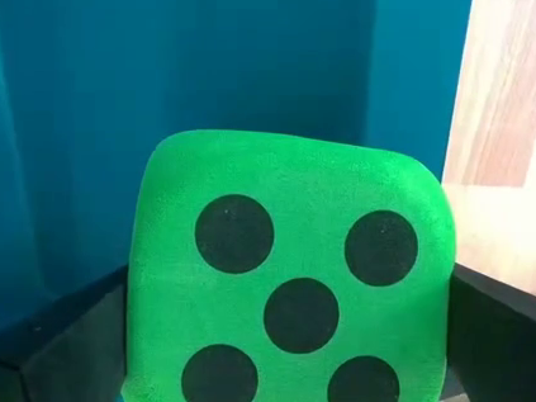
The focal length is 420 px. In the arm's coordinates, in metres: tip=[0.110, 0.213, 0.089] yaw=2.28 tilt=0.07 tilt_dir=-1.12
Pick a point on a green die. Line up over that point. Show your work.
Green die: at (292, 252)
Spot straight below the gripper: (295, 284)
Error right in the image ≈ -0.001 m
Error up in the image ≈ 0.016 m
Image right, in the arm's axes = (cos(yaw), sin(yaw)) = (cos(2.28), sin(2.28)) = (-0.651, 0.759)
Image up, in the arm's axes = (-sin(yaw), cos(yaw)) = (-0.759, -0.651)
Move = error right · image right + error up · image up = -0.001 · (-0.651, 0.759) + 0.016 · (-0.759, -0.651) = (-0.011, -0.011) m
Target = tip + move = (0.110, 0.213) + (-0.011, -0.011) = (0.099, 0.202) m
Distance to move = √((-0.011)² + (-0.011)²) = 0.016 m
Lined up before moving (within 0.02 m)? 0.016 < 0.02, so yes
